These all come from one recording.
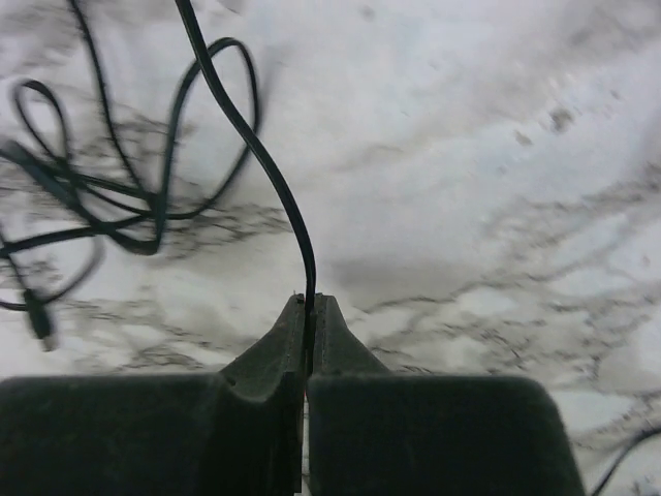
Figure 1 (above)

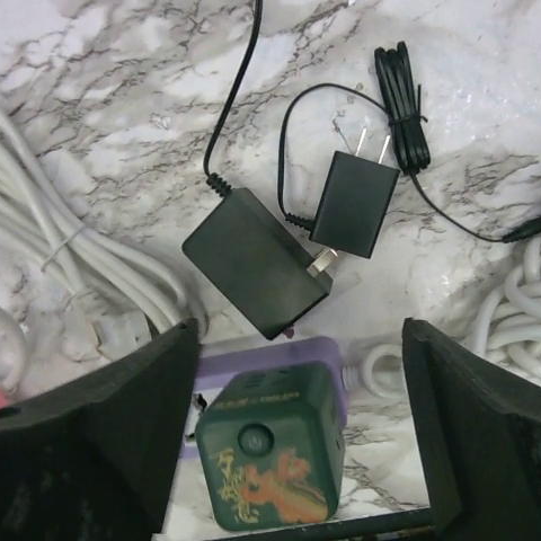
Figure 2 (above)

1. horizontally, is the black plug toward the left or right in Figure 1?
left
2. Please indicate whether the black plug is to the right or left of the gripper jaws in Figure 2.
right
